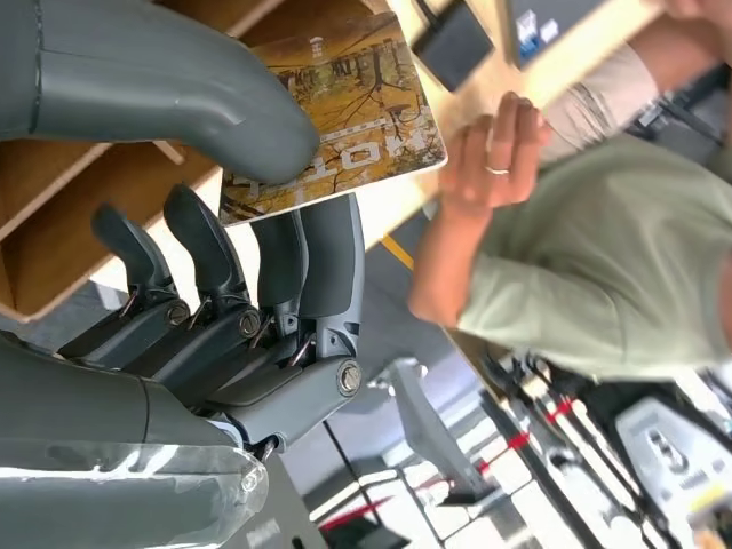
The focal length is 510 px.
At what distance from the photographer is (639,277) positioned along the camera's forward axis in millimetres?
696

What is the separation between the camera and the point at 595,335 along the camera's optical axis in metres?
0.691

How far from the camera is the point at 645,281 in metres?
0.693

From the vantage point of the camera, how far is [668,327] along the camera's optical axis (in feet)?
2.257

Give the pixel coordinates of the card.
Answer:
(345, 109)

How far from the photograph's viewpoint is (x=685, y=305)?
0.684 meters

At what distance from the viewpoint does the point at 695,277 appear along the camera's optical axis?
684mm

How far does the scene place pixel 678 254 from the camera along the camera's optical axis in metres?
0.691

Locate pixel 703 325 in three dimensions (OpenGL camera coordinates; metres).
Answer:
(0.448, -0.068, -0.683)

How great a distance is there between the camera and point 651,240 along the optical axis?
69.8 centimetres
